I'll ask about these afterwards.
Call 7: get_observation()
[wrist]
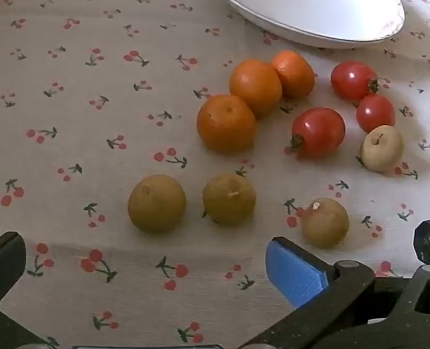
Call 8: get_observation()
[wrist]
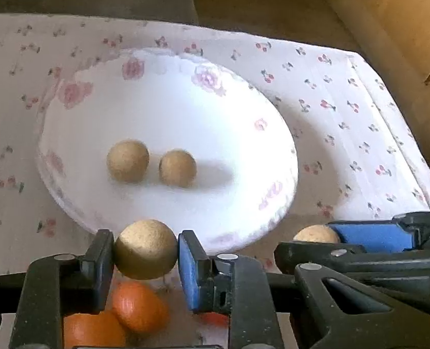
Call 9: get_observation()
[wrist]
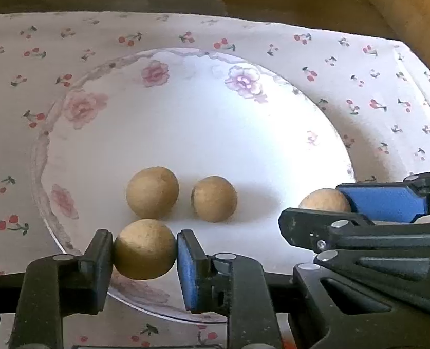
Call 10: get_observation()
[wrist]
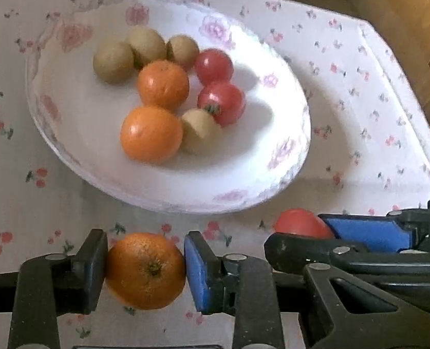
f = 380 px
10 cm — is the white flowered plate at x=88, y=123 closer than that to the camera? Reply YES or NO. NO
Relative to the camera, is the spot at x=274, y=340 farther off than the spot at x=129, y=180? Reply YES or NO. NO
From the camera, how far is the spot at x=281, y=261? 17.2 cm
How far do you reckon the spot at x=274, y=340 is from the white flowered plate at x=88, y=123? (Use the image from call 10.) 18.6 cm
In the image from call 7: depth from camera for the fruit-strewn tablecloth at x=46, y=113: 22.5 cm
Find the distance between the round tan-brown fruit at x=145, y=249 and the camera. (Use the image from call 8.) 14.0 cm
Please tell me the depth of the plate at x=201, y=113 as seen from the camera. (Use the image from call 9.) 25.8 cm
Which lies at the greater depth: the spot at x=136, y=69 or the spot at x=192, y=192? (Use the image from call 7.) the spot at x=136, y=69
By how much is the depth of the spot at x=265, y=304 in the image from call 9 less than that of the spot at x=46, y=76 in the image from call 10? 12.7 cm
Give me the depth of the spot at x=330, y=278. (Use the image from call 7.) 9.9 cm
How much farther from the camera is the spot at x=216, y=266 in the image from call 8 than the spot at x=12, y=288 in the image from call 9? 2.8 cm
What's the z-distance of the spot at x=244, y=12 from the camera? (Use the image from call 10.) 35.0 cm
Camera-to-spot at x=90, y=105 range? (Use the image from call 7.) 23.3 cm
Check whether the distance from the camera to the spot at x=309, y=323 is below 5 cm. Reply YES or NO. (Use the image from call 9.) NO
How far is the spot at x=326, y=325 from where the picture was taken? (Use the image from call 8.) 7.3 cm
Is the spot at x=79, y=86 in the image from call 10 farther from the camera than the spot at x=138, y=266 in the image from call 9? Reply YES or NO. YES
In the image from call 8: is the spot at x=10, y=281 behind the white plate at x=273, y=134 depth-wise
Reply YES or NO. NO
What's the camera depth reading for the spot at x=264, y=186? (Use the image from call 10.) 21.4 cm
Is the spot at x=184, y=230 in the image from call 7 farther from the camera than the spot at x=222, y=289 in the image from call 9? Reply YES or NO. YES
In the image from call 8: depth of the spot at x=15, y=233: 21.2 cm
